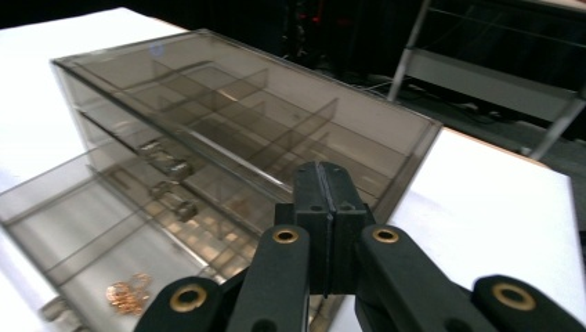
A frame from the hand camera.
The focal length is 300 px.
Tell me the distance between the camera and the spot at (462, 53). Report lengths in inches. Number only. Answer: 69.0
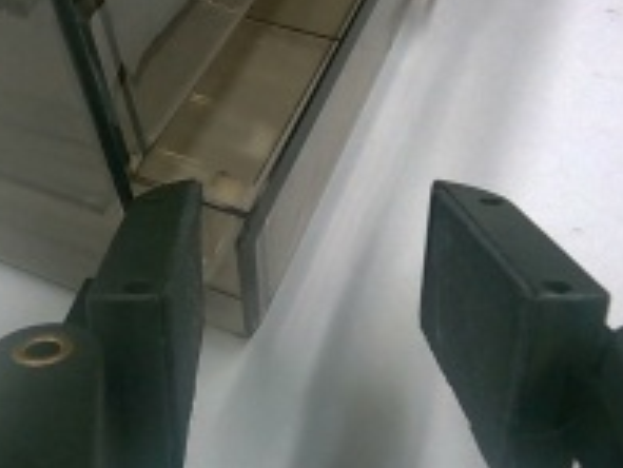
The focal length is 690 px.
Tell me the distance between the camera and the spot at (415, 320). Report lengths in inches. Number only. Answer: 5.1
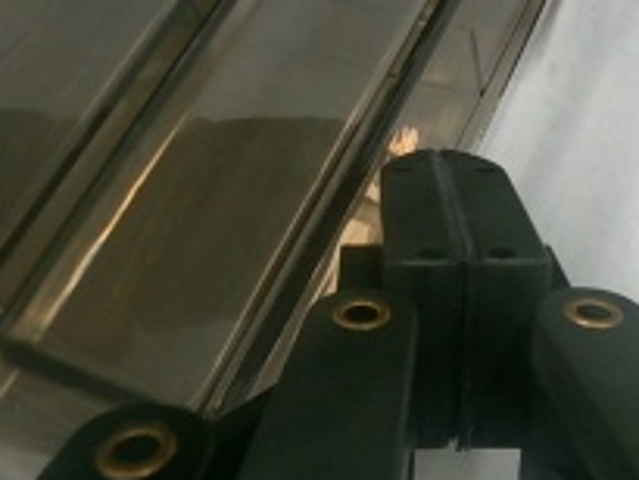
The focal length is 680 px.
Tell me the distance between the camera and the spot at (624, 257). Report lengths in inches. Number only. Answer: 4.2
